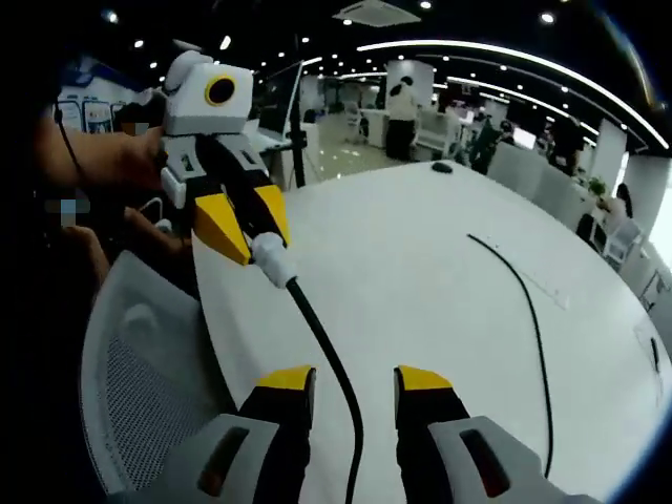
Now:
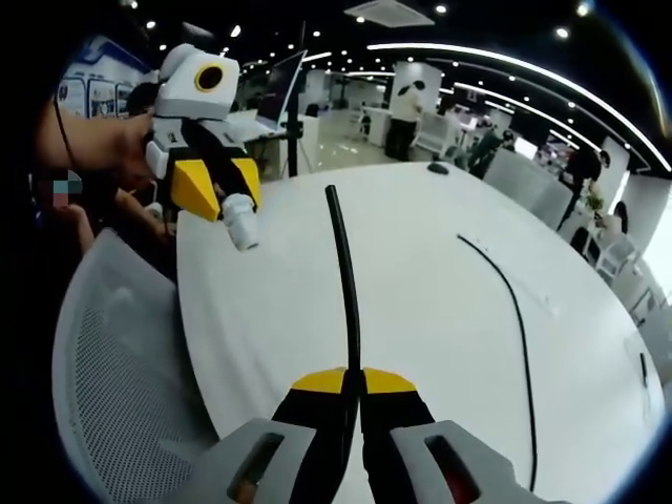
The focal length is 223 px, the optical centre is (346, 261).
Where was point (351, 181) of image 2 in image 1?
[360, 187]
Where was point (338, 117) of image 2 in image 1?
[336, 121]
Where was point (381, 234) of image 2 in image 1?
[395, 239]
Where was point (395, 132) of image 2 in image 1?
[393, 132]
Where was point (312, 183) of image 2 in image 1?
[322, 192]
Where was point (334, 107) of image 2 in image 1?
[330, 111]
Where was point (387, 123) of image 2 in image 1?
[386, 124]
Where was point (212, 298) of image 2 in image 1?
[236, 313]
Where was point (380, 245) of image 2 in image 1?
[395, 249]
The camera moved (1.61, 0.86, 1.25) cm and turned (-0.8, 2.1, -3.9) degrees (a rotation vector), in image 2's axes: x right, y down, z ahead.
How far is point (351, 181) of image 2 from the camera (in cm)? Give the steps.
Same point in image 1: (360, 187)
Lens distortion: small
Corrected for the turn = (360, 187) rotated by (0.8, -2.1, 3.9) degrees = (357, 185)
Parallax in x = 357 - 351 = 6 px, too small to triangulate
Estimated depth ≈ 63.4 cm
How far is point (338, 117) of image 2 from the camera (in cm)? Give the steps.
Same point in image 1: (336, 121)
Lens distortion: too large to triangulate
Estimated depth ≈ 452.3 cm
